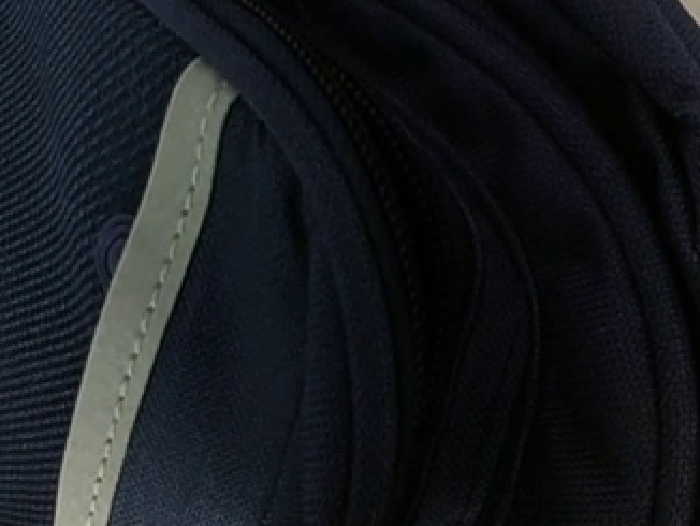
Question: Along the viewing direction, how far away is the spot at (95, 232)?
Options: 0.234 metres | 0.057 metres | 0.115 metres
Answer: 0.115 metres

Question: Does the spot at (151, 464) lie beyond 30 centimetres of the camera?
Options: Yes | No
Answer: No

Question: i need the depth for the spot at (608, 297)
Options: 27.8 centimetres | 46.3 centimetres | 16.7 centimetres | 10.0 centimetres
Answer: 10.0 centimetres

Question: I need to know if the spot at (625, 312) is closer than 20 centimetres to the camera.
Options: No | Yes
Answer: Yes

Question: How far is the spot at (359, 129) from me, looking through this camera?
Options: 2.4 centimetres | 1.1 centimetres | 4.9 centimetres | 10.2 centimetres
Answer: 10.2 centimetres

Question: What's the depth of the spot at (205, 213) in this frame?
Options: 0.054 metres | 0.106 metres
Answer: 0.106 metres

